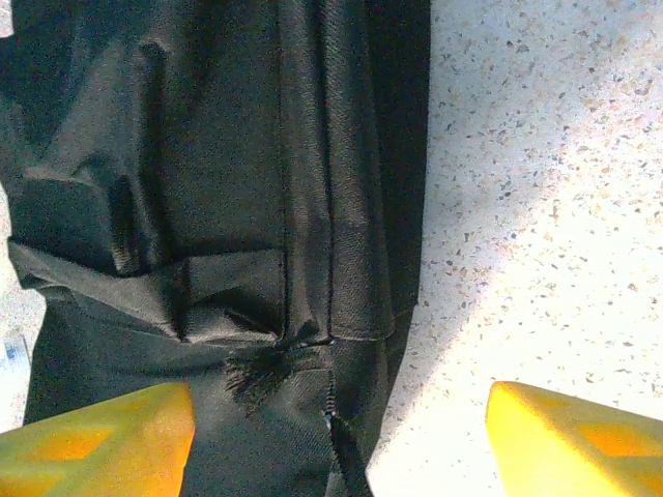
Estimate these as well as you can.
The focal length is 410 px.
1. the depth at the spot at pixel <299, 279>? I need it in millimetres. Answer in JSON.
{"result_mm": 174}
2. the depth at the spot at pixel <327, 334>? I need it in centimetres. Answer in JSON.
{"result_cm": 15.4}
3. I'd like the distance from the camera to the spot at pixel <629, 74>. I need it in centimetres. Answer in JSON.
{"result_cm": 17.1}
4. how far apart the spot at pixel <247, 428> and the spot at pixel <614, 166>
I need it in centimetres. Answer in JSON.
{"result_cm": 20.5}
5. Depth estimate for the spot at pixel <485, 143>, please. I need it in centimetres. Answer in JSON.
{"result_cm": 19.9}
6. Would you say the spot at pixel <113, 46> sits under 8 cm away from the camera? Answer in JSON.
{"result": false}
